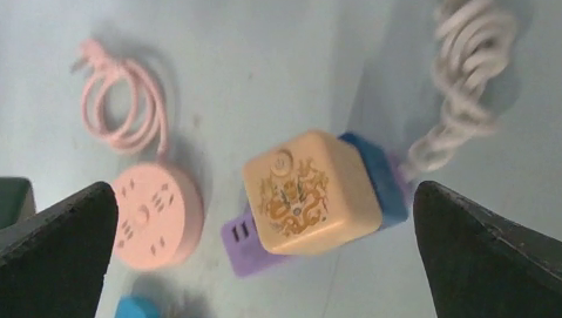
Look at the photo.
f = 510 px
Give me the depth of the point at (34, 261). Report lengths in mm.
Around 99 mm.
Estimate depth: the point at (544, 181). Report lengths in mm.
I'd say 359 mm.
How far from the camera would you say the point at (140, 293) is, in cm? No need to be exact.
Depth: 51 cm.
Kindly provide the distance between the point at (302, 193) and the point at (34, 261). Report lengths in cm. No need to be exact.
About 18 cm.
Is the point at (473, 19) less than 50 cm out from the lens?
Yes.
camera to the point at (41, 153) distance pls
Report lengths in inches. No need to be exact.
Its depth is about 23 in.
